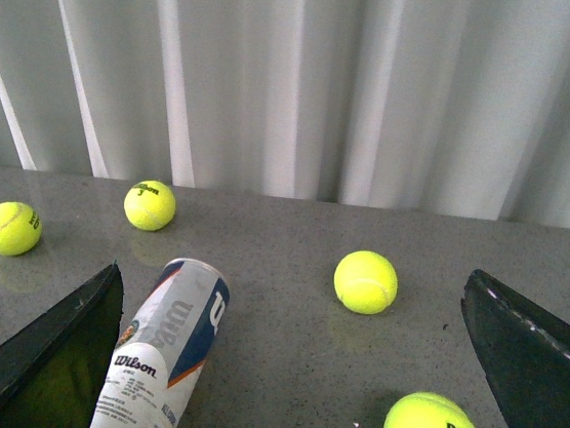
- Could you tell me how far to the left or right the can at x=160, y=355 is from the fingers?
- 0.081m left
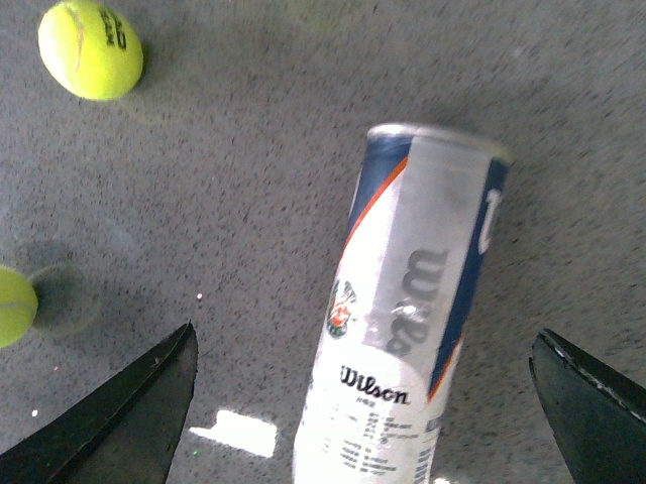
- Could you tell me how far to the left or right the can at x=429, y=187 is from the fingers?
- 0.039m right
